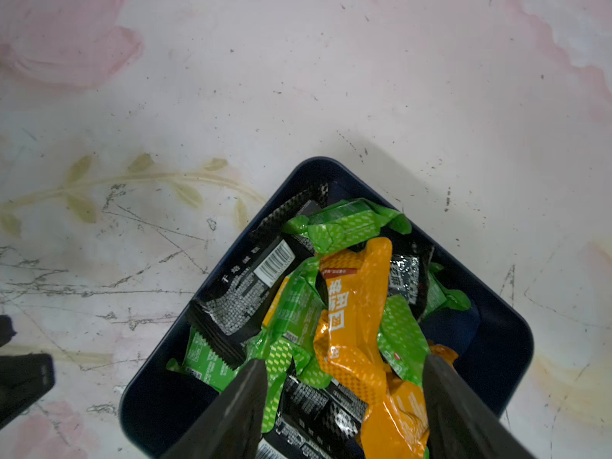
<question>If the end effector wanted to touch the navy storage box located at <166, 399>, how should it shift along each of its own axes? Tell me briefly.</question>
<answer>Approximately 11.7 cm left, 8.3 cm down and 4.0 cm forward.</answer>
<question>side-to-side offset of the green packet located at <350, 222> from fingertips
Tell me briefly.</question>
<answer>0.3 cm right.</answer>
<question>Tell me whether the jaws would still fall short of the green packet located at <350, 222> once pushed 4.3 cm along their axis.</question>
<answer>yes</answer>
